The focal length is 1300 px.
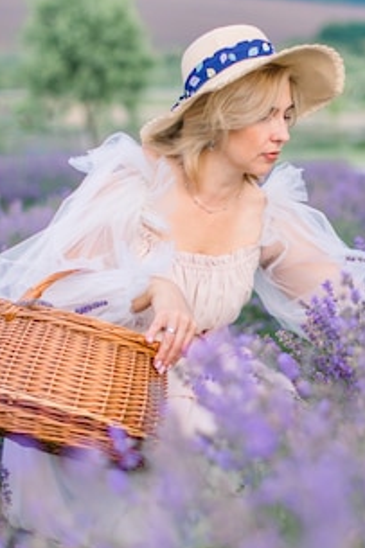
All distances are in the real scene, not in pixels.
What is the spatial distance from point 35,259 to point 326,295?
69 centimetres

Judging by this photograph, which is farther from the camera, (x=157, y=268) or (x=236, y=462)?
(x=157, y=268)

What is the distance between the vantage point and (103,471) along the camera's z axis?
8.58ft

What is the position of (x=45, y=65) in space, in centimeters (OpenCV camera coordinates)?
(-261, -400, 2524)

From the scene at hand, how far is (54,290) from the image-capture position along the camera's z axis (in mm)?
2981

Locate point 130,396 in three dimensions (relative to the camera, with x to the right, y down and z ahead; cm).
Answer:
(-10, 24, 255)

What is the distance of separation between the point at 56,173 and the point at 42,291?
21.8 feet

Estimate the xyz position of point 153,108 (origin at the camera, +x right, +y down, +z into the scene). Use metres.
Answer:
(-0.62, -3.58, 28.32)

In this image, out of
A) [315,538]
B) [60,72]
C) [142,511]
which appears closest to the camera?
[315,538]

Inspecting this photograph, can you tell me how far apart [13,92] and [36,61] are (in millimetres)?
3989

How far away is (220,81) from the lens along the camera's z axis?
2.81 meters

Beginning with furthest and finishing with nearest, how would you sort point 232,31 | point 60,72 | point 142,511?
point 60,72, point 232,31, point 142,511

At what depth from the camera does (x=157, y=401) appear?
263 cm

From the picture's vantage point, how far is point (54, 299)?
2.99m

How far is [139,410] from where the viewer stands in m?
2.55

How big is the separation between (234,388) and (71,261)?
1095mm

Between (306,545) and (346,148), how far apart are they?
2312 cm

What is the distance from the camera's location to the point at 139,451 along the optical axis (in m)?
2.52

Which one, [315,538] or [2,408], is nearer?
[315,538]

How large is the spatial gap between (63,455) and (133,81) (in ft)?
76.3

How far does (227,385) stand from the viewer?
1820 millimetres

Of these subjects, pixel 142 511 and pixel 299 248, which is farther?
pixel 299 248

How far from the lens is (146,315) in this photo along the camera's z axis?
3.11m
